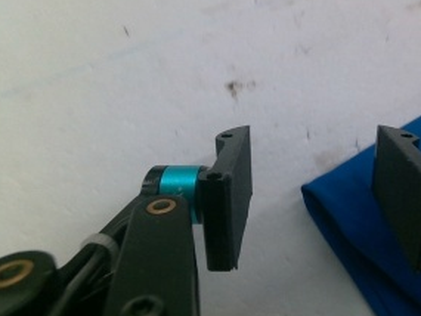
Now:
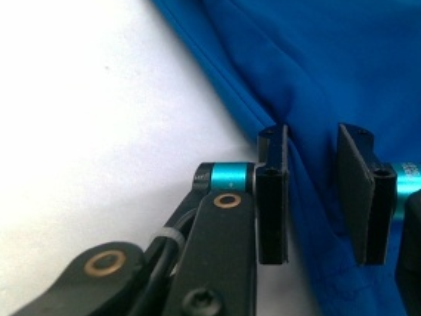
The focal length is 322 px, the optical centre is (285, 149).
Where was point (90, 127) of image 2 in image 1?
out of view
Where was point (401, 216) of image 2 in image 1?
on the gripper
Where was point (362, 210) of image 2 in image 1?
on the gripper
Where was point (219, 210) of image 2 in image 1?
on the gripper
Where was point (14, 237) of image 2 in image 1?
out of view
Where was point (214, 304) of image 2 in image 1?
on the gripper
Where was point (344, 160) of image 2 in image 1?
on the gripper
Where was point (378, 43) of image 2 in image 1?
out of view
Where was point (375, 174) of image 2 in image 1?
on the gripper
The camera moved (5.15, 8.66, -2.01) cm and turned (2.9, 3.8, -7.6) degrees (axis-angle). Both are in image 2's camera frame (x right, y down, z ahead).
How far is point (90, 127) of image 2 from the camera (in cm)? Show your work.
In image 1: out of view, so can't triangulate
Depth by eye ≈ 10.5 cm
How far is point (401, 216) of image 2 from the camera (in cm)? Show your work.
In image 1: it moves with the camera, so can't triangulate
Depth by eye ≈ 8.1 cm
